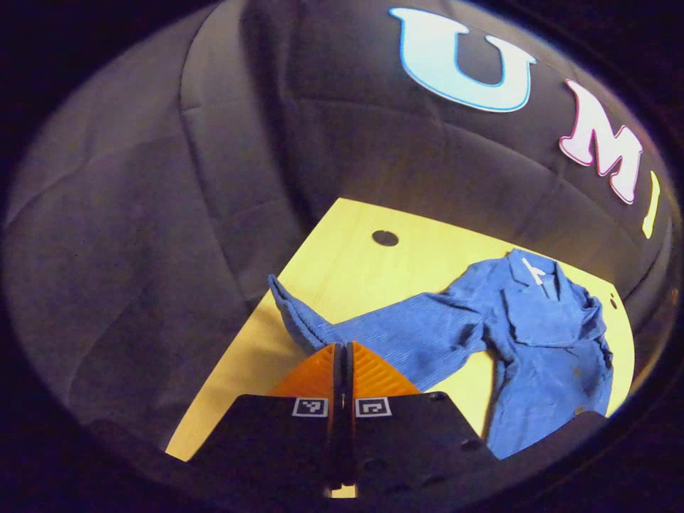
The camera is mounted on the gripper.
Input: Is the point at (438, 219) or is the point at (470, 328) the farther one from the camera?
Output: The point at (438, 219).
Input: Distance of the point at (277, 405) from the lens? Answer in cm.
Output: 6.8 cm.
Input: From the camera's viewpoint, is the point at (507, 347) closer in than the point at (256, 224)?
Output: Yes.
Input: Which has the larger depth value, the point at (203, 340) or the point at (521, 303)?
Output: The point at (203, 340).
